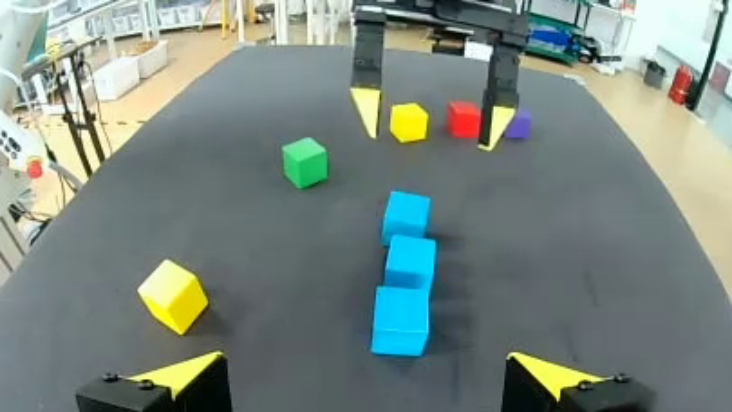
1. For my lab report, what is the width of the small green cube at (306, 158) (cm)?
4.0
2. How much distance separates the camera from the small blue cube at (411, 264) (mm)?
238
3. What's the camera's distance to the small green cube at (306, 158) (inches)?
12.6
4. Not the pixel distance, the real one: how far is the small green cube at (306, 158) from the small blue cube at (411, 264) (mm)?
142
